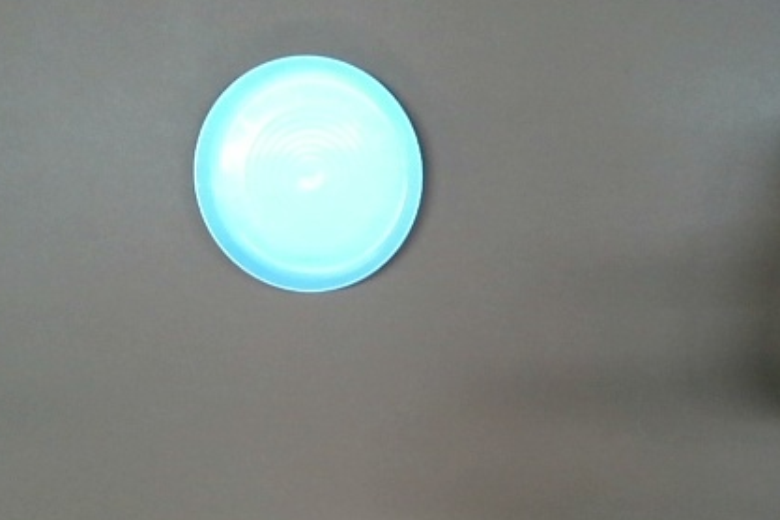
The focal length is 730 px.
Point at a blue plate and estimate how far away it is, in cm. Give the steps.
Position in the image: (309, 163)
Edges: (308, 57), (308, 290)
Apparent size = 290 - 57 = 233 px
Real size: about 18.4 cm
Depth = focal length * real size / apparent size = 730 * 18.4 / 233 = 57.6 cm
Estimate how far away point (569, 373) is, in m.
0.62
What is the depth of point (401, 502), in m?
0.66
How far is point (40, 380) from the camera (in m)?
0.65
